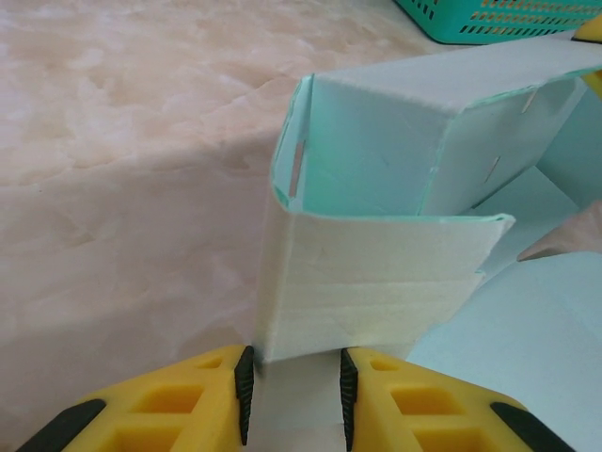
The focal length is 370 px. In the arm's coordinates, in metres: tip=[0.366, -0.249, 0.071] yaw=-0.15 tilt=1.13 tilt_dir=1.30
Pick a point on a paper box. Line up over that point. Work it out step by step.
Paper box: at (404, 167)
Where the gripper would land: (297, 364)
Offset right in the picture ≈ 0.009 m
Offset up in the picture ≈ 0.025 m
Picture right, in the arm's axes = (cos(yaw), sin(yaw)) = (cos(-0.15), sin(-0.15)) = (0.989, -0.149)
Picture up, in the arm's axes = (-sin(yaw), cos(yaw)) = (0.149, 0.989)
Move = offset right · picture right + offset up · picture up = 0.009 · (0.989, -0.149) + 0.025 · (0.149, 0.989) = (0.013, 0.023) m
Goal = tip + move = (0.366, -0.249) + (0.013, 0.023) = (0.379, -0.226) m
Distance to move = √(0.013² + 0.023²) = 0.026 m
Already lined up (within 0.02 m)? 0.026 ≥ 0.02, so no
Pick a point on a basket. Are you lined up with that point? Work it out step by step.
Basket: at (450, 21)
Where the gripper would land: (297, 364)
Offset right in the picture ≈ 0.141 m
Offset up in the picture ≈ 0.317 m
Picture right, in the arm's axes = (cos(yaw), sin(yaw)) = (cos(-0.15), sin(-0.15)) = (0.989, -0.149)
Picture up, in the arm's axes = (-sin(yaw), cos(yaw)) = (0.149, 0.989)
Move = offset right · picture right + offset up · picture up = 0.141 · (0.989, -0.149) + 0.317 · (0.149, 0.989) = (0.187, 0.293) m
Goal = tip + move = (0.366, -0.249) + (0.187, 0.293) = (0.553, 0.044) m
Distance to move = √(0.187² + 0.293²) = 0.348 m
Lined up (within 0.02 m)? 0.348 ≥ 0.02, so no
